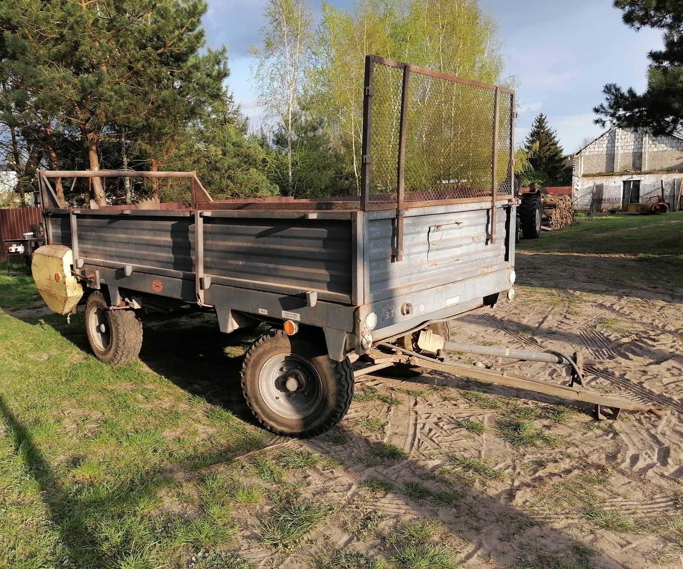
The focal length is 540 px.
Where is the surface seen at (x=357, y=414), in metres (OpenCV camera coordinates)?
(0.12, 1.03, 4.28)

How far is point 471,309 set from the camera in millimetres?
4543

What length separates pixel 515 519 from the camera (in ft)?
9.47

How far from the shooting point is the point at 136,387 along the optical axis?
4.95 m

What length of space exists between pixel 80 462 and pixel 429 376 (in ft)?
10.0

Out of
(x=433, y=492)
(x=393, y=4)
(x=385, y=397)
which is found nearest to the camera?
(x=433, y=492)

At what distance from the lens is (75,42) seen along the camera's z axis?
9938 millimetres

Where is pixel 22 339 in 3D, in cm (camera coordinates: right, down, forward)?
(-383, 66, 650)

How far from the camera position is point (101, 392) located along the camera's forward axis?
479 centimetres

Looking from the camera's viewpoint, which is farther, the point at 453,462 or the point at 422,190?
the point at 422,190

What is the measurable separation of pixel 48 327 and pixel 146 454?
170 inches

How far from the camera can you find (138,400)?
464cm

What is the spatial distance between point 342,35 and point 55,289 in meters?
18.4

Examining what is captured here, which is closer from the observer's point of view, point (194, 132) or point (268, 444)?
point (268, 444)

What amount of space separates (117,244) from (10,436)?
1850 mm

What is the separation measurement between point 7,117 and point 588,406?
1078 cm

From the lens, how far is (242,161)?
595 inches

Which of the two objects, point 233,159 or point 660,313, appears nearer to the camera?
point 660,313

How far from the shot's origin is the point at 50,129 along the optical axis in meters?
11.7

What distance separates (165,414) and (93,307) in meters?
1.90

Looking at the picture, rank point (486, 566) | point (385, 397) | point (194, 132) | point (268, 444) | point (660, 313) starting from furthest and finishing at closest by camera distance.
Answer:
point (194, 132)
point (660, 313)
point (385, 397)
point (268, 444)
point (486, 566)

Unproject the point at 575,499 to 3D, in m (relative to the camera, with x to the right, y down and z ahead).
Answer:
(1.33, 1.22, 3.07)

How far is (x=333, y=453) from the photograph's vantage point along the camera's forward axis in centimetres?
364
